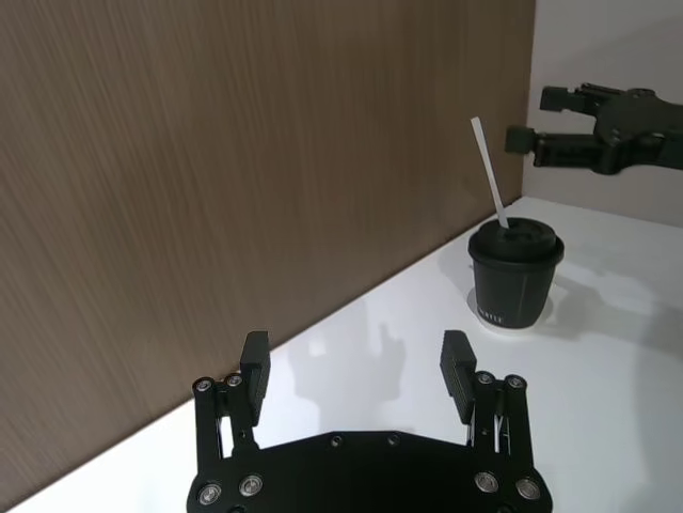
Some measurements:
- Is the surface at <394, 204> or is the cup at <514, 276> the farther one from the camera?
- The surface at <394, 204>.
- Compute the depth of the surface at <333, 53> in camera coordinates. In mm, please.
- 400 millimetres.
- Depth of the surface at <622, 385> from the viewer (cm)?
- 36.3 centimetres.
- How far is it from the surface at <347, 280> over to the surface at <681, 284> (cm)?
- 38.3 centimetres.
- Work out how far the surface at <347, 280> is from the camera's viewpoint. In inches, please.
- 20.3 inches.
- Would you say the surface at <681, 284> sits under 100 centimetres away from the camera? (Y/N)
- Y.
